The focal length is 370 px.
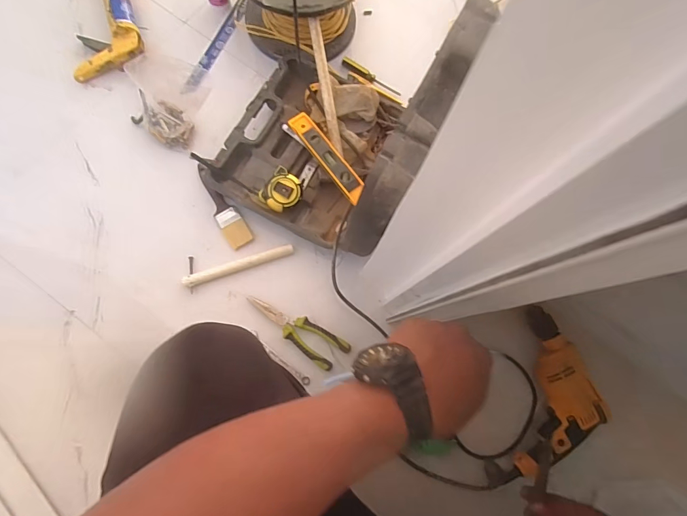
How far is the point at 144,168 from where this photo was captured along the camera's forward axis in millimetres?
741

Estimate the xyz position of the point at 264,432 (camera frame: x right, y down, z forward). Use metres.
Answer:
(-0.051, 0.112, 0.238)

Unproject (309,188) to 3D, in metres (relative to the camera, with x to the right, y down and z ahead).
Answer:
(-0.067, -0.138, 0.732)

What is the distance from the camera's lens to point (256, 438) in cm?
23.5

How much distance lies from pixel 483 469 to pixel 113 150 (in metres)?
0.945

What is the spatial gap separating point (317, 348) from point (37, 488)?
0.492m

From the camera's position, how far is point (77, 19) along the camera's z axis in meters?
0.844

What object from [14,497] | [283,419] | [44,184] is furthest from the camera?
[44,184]

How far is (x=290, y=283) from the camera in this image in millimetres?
719

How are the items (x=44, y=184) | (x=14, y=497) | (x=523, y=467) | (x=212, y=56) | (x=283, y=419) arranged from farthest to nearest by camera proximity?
(x=212, y=56) > (x=44, y=184) > (x=523, y=467) > (x=14, y=497) > (x=283, y=419)

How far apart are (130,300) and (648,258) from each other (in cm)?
73.5

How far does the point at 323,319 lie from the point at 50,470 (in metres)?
0.517

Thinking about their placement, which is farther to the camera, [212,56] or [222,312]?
[212,56]

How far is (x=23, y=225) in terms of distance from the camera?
707 mm

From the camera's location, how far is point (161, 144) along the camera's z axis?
29.55 inches

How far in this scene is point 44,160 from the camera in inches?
29.67

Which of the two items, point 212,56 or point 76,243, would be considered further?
point 212,56

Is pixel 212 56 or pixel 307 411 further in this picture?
pixel 212 56

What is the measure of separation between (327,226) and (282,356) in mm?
261

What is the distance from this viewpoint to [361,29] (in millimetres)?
918

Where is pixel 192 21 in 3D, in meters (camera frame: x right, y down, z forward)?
(-0.354, -0.552, 0.865)

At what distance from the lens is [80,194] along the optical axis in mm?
727

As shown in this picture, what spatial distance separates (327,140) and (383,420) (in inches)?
23.12
